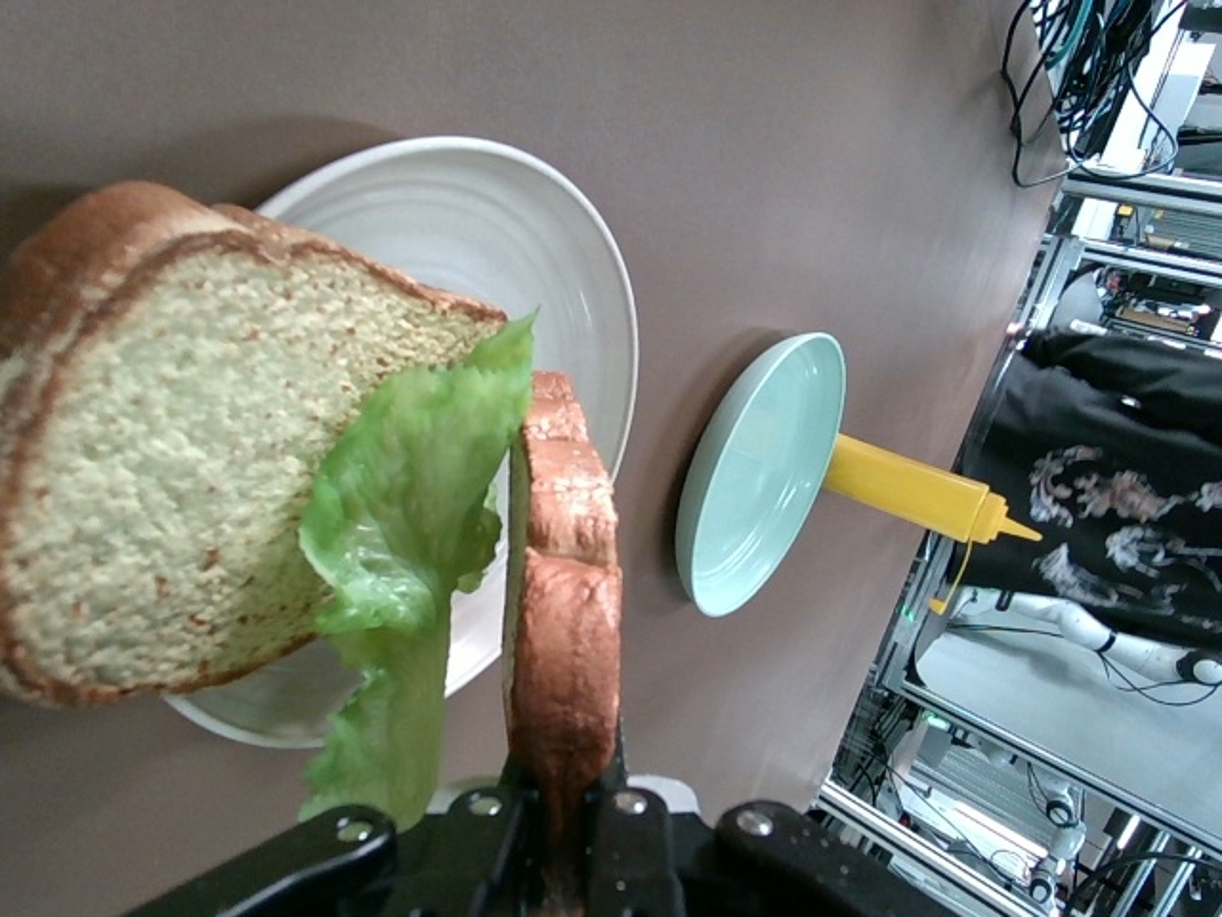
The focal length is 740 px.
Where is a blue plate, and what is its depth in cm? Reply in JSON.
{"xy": [766, 447], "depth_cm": 51.3}
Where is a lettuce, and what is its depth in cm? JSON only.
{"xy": [401, 526], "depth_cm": 16.8}
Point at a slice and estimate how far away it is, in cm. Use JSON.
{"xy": [193, 348], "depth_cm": 13.7}
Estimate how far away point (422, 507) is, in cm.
16.8
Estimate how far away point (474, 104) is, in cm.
22.8
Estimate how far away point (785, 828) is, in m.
0.11
